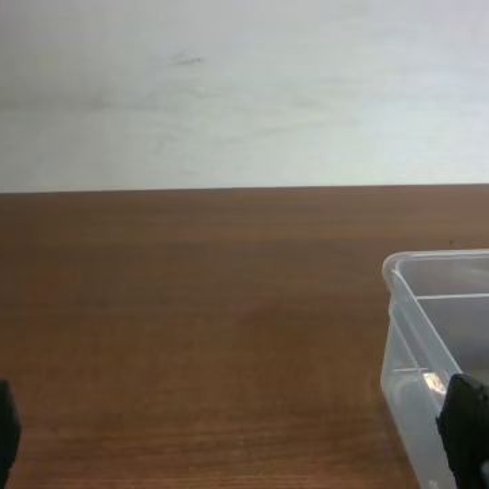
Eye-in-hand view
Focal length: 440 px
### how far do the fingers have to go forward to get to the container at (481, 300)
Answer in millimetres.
176 millimeters

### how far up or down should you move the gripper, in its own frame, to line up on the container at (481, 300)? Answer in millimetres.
Down 90 millimeters

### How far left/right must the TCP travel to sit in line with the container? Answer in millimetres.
Right 166 millimeters

